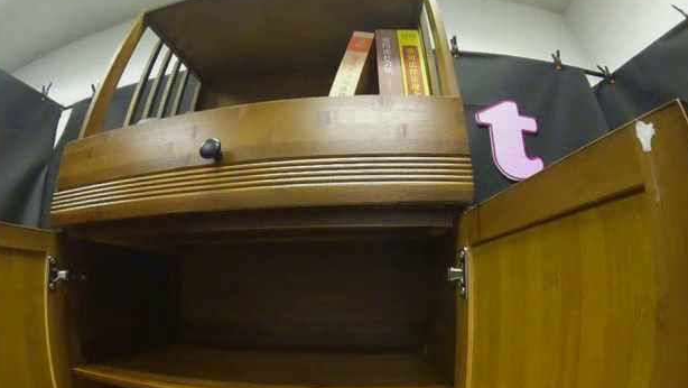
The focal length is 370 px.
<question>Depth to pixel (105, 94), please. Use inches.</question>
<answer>21.6 in.</answer>
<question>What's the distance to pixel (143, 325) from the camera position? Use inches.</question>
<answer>23.8 in.</answer>
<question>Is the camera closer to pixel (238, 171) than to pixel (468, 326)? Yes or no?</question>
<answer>No.</answer>
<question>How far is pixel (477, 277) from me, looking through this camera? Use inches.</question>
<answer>13.3 in.</answer>
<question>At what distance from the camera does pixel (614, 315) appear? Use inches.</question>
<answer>5.3 in.</answer>
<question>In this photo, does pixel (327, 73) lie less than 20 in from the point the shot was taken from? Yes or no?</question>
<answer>No.</answer>
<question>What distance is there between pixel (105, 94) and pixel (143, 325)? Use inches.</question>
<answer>20.6 in.</answer>
